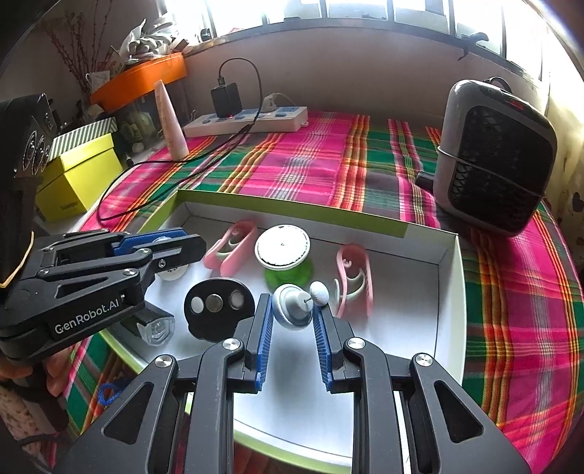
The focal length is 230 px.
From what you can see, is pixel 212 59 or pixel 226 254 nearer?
pixel 226 254

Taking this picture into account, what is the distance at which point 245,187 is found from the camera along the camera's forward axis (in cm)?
24.0

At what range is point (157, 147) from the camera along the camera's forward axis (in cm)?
42.6

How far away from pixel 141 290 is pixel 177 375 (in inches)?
1.71

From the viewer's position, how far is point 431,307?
0.416 ft

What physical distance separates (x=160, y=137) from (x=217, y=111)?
0.661ft

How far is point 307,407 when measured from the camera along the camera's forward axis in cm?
10.1

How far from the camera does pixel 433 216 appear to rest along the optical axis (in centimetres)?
18.5

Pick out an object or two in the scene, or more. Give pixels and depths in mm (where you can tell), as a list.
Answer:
- bike light [157, 328]: 122 mm
- yellow box [79, 175]
- grey fan heater [493, 157]
- white-and-green spool [283, 255]: 132 mm
- orange shelf [146, 78]: 310 mm

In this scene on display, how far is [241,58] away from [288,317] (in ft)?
1.799

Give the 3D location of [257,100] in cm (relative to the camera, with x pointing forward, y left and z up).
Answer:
(46.1, 8.1, 35.0)

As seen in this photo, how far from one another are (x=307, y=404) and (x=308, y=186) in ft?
0.646

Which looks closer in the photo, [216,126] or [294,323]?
[294,323]

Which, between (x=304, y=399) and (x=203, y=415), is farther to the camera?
(x=304, y=399)

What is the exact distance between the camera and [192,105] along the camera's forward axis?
49.7cm

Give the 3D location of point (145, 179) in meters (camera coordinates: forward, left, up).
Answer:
(0.310, 0.243, 0.110)

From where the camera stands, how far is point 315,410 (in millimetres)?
100

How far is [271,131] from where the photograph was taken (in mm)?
344
